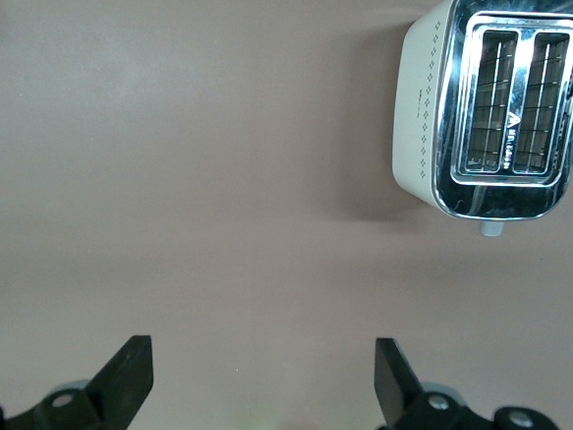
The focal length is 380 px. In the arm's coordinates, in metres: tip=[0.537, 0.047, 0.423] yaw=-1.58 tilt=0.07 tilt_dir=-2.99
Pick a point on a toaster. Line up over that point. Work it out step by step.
Toaster: at (496, 67)
Spot straight below the gripper: (279, 194)
Offset right in the picture: about 0.232 m
Offset up in the picture: about 0.158 m
Picture right, in the arm's axes = (cos(yaw), sin(yaw)) = (cos(-1.58), sin(-1.58)) = (-0.009, -1.000)
Picture up, in the arm's axes = (-sin(yaw), cos(yaw)) = (1.000, -0.009)
Move = offset right * picture right + offset up * picture up = 0.232 * (-0.009, -1.000) + 0.158 * (1.000, -0.009) = (0.156, -0.233) m
Goal = tip + move = (0.537, 0.047) + (0.156, -0.233) = (0.693, -0.186) m
Distance to move = sqrt(0.156^2 + (-0.233)^2) = 0.280 m
Lined up to begin with (within 0.02 m)? 0.280 >= 0.02, so no
